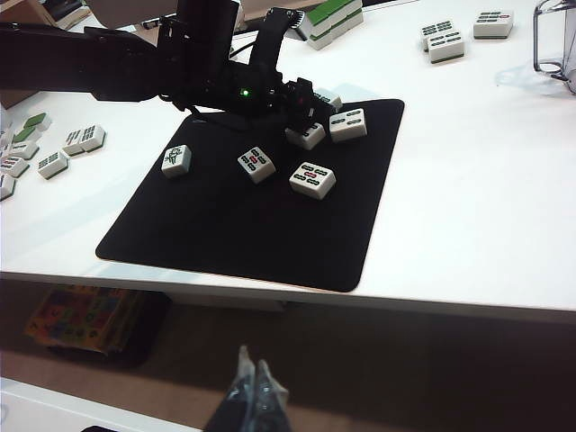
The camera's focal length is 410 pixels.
Tell me whether the spot at x=186, y=242 is closer to the camera than the table seen at x=468, y=180.
No.

Going by depth from the camera, is the spot at x=11, y=179 the nearer one relative to the spot at x=491, y=231?
No.

What's the depth of the spot at x=199, y=378 in this frame (centimeters)?
123.2 centimeters.

Order the spot at x=469, y=327 and the spot at x=308, y=312 by distance to the camera: which is closest?
The spot at x=469, y=327.

What depth does the camera see the spot at x=200, y=42 at (centimeters)?
41.5 centimeters.

Give an estimate of the distance between the table seen at x=468, y=180 and the spot at x=200, y=42. Report lengths in centimeters.
30.8 centimeters.

Measure the straight-line distance from the spot at x=491, y=231 to the spot at x=469, y=327. Report lengths in centimeters.
80.5 centimeters.

